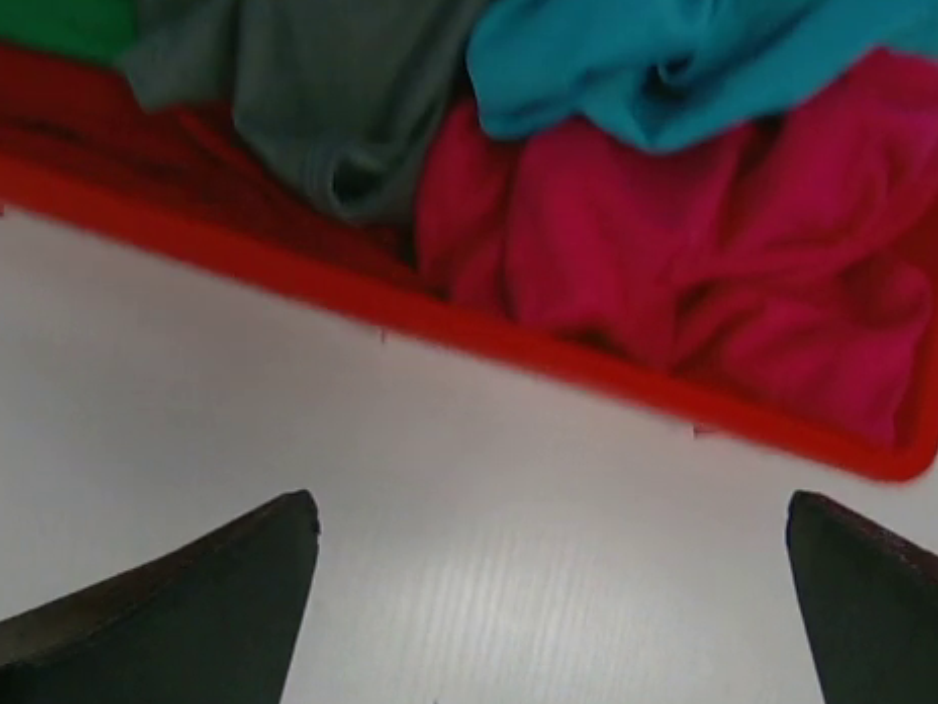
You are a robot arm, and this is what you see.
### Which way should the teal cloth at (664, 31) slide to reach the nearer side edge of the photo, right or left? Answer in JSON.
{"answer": "right"}

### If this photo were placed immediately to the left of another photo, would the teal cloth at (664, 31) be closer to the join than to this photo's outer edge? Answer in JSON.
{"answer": "yes"}

